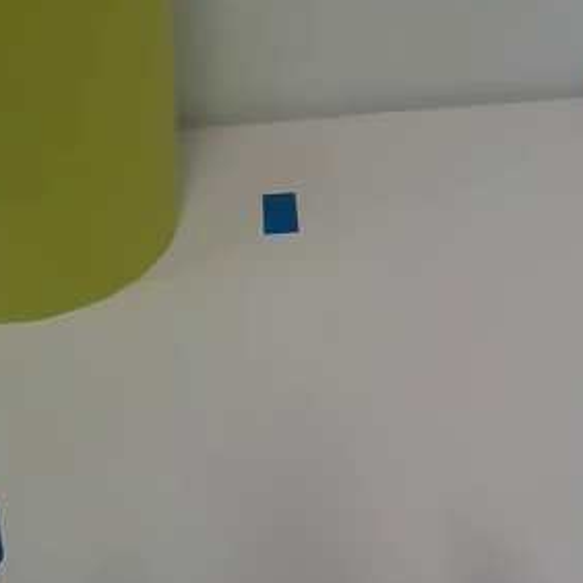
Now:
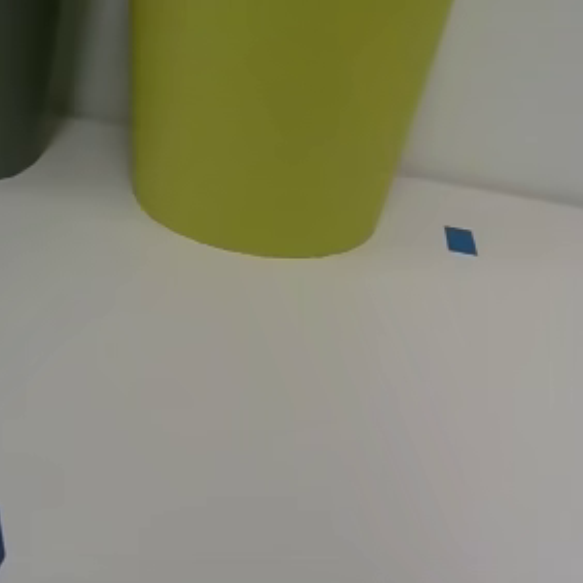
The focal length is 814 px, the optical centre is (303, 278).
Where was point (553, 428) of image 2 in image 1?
[363, 492]
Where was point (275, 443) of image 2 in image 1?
out of view
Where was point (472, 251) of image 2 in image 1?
[293, 226]
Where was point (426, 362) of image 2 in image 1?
[218, 431]
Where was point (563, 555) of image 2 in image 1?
out of view
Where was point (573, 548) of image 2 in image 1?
out of view
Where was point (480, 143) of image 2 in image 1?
[297, 65]
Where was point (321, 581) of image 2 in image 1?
out of view
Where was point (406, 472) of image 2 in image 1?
out of view
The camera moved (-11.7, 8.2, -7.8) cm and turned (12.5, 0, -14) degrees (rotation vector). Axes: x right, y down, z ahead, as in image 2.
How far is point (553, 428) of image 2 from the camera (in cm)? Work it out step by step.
Match in image 1: (363, 492)
Lens distortion: small
With the camera's turn undone = (363, 492) rotated by (-12.5, 0, 14) degrees = (287, 704)
Parallax in y = 704 - 428 = 276 px
Pixels from centre = 704 - 278 = 426 px
Depth = (focal length * move down - pixels from centre * move ahead) / parallax = (814 * 8.2 - 426 * (-7.8)) / 276 = (6674.8 - (-3322.8)) / 276 = 9997.6 / 276 = 36.2 cm
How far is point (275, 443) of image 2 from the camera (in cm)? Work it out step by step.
Match in image 1: out of view, so can't triangulate
Depth: about 32.1 cm
